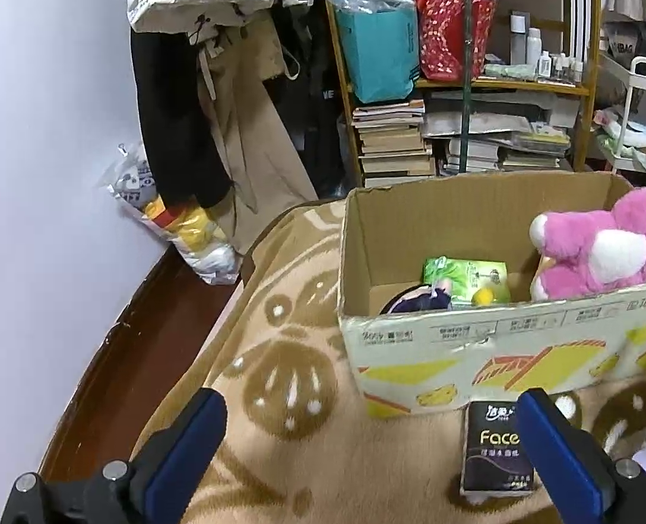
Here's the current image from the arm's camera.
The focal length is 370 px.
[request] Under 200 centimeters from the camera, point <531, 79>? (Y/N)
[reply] Y
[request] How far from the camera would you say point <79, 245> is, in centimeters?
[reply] 81.3 centimeters
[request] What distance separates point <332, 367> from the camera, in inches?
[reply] 11.9 inches
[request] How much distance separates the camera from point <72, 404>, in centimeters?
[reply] 76.6 centimeters
